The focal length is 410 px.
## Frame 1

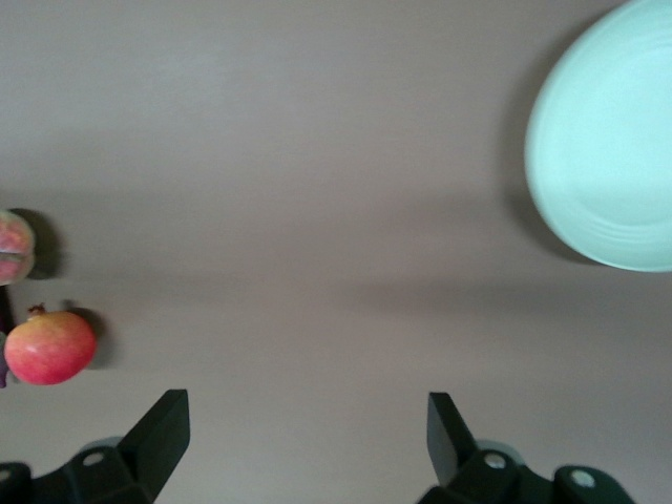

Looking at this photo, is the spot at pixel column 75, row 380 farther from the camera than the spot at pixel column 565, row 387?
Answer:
yes
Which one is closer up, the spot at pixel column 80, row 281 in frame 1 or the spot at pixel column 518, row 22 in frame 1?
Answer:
spot at pixel column 518, row 22 in frame 1
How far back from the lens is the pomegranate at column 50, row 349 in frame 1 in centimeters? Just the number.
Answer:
41.3
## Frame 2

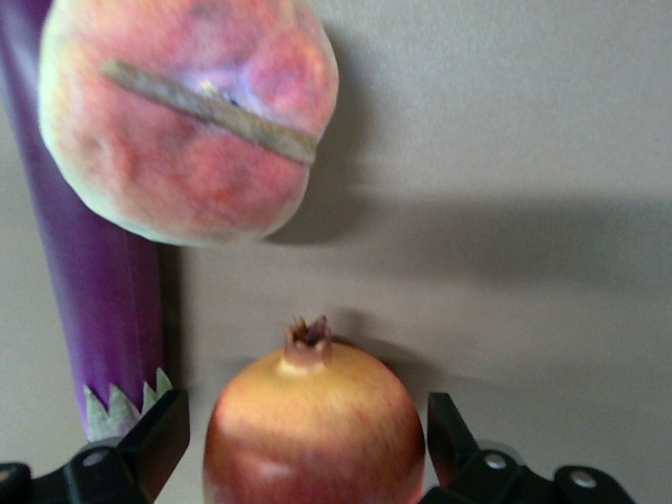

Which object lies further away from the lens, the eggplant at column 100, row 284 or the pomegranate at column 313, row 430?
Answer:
eggplant
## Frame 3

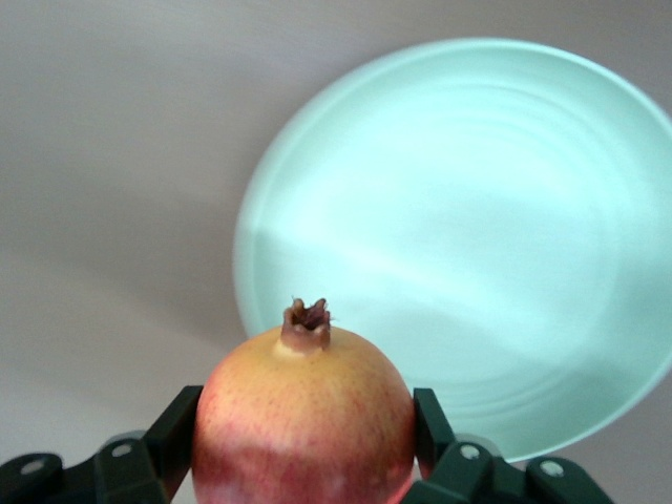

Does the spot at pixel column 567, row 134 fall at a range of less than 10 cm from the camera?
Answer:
no
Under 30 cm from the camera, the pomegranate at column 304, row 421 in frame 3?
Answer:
yes
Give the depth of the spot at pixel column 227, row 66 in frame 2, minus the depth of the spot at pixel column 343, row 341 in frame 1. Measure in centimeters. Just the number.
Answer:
-34.7
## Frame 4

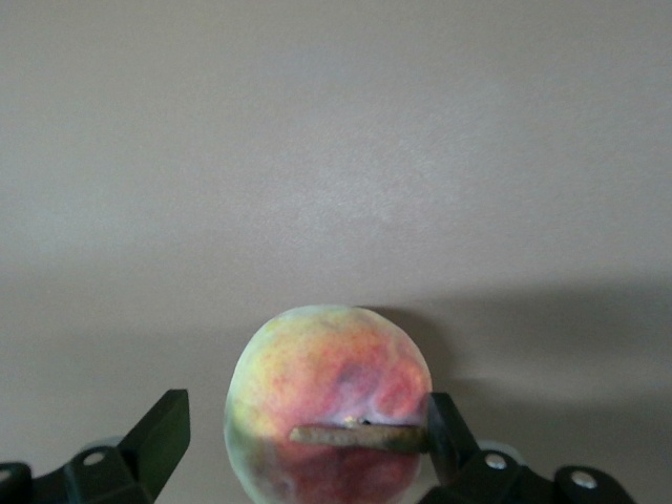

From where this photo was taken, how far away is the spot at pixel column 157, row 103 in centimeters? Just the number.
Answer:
22.9
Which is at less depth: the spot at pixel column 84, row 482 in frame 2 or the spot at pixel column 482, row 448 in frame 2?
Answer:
spot at pixel column 84, row 482 in frame 2
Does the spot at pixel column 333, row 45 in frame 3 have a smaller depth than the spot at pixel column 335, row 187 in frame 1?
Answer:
yes
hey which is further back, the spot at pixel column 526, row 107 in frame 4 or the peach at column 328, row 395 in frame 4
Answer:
spot at pixel column 526, row 107 in frame 4
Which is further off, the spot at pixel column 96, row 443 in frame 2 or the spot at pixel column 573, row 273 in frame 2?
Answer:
spot at pixel column 96, row 443 in frame 2
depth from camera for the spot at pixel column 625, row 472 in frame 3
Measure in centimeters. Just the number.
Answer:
25.5
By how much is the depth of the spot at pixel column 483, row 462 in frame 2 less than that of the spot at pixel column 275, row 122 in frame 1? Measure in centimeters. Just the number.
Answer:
27.9
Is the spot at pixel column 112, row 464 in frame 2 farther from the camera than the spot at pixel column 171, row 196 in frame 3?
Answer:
no
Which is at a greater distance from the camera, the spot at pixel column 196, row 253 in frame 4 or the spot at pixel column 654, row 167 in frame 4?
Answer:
spot at pixel column 196, row 253 in frame 4
